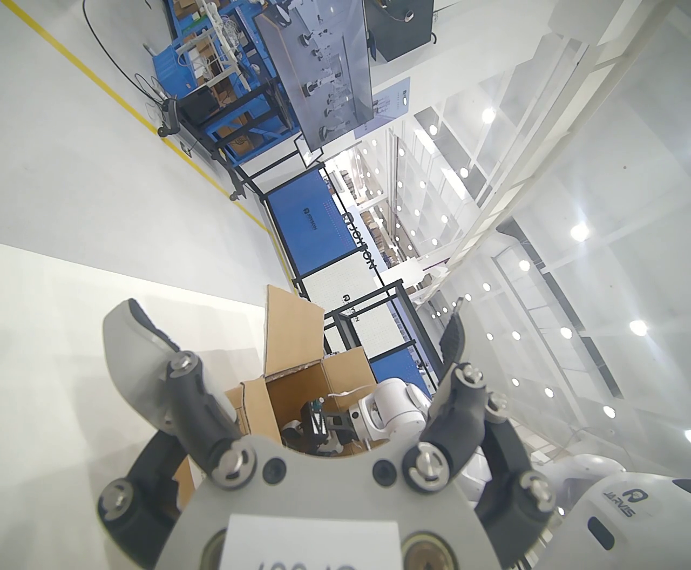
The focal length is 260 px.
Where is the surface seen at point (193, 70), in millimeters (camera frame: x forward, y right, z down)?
(2226, -1253, -2000)

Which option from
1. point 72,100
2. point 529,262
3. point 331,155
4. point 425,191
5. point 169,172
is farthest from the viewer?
point 425,191

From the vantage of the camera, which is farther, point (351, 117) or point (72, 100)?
point (351, 117)

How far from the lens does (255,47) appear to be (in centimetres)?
228.7

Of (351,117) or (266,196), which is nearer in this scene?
(351,117)

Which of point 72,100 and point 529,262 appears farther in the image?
point 529,262

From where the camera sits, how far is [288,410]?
595 millimetres

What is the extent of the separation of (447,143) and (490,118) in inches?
43.72

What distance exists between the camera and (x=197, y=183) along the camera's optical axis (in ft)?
7.236

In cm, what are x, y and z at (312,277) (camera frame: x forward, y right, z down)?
(380.0, -26.3, -18.0)

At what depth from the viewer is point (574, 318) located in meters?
4.863

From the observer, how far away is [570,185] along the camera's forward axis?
3897 millimetres

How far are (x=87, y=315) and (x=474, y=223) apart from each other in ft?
20.777

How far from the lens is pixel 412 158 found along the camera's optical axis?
617.9cm

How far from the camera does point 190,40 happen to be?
2.284 m

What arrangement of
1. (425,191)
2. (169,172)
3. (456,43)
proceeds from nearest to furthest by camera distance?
(169,172) → (456,43) → (425,191)

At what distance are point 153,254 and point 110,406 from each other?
1.342 m

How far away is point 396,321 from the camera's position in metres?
3.235

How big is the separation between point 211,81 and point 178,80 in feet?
1.464

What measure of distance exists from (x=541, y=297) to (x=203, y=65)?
6836mm

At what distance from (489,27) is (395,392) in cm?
432.2

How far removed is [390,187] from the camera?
650.6 centimetres

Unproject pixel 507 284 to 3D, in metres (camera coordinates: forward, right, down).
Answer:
(6.162, 4.286, -0.116)
